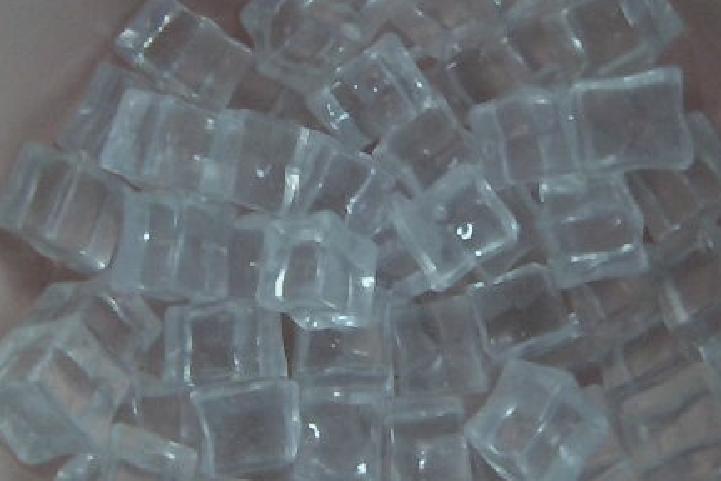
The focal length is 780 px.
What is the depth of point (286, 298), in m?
0.187
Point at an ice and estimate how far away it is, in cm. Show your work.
Position in the image: (59, 202)
Opposite edges: (9, 176), (118, 234)
Size in pixels = sqrt((118 - 9)^2 + (234 - 176)^2) = 123 px
Actual size: about 2.7 cm
Depth = focal length * actual size / size in pixels = 780 * 2.7 / 123 = 17.1 cm
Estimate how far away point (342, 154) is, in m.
0.199
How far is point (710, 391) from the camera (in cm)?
18.3
